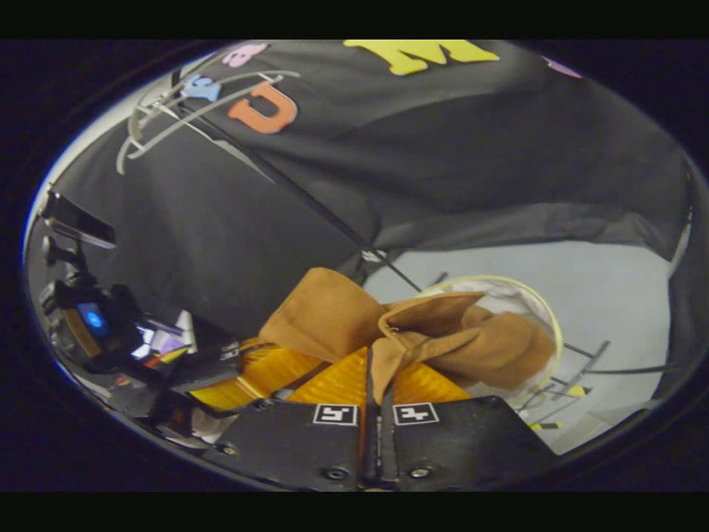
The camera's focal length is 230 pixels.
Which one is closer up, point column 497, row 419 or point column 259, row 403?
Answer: Point column 497, row 419
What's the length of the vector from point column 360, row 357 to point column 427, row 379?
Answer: About 0.048 metres
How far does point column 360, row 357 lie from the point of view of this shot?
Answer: About 0.130 metres
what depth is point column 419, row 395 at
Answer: About 0.083 metres
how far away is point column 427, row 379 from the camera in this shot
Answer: About 0.096 metres
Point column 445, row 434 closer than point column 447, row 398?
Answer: Yes
